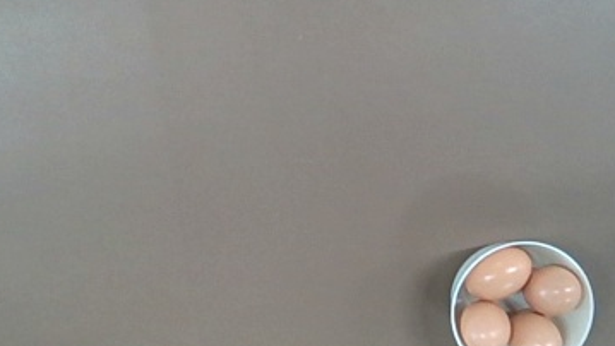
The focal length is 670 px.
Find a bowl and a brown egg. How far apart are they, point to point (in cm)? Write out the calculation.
Bowl: at (574, 324), depth ≈ 54.3 cm
Brown egg: at (502, 273), depth ≈ 54.1 cm
Offset across the image ≈ 7.5 cm
Depth offset = 54.3 - 54.1 = 0.2 cm
Total distance = sqrt(offset across the image^2 + depth offset^2) = sqrt(7.5^2 + 0.2^2) = 7.5 cm
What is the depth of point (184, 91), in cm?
56.6
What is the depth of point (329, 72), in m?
0.564
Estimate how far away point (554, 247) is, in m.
0.577
